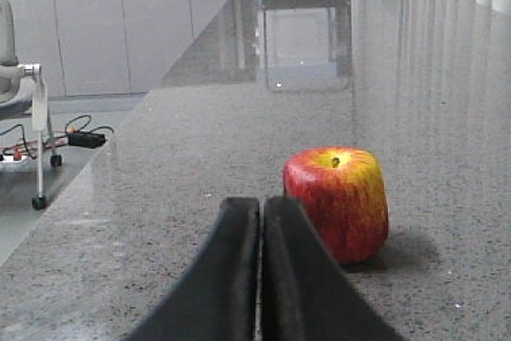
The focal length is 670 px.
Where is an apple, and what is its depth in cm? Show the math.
Position in the image: (337, 182)
Endpoints: (310, 149), (381, 242)
Apparent size = √((381 − 310)² + (242 − 149)²) = 117 px
Real size ≈ 7.5 cm
Depth = focal length × real size ÷ apparent size = 670 × 7.5 ÷ 117 = 42.9 cm
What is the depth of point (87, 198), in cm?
56.6
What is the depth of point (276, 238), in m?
0.107
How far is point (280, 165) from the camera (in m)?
0.613
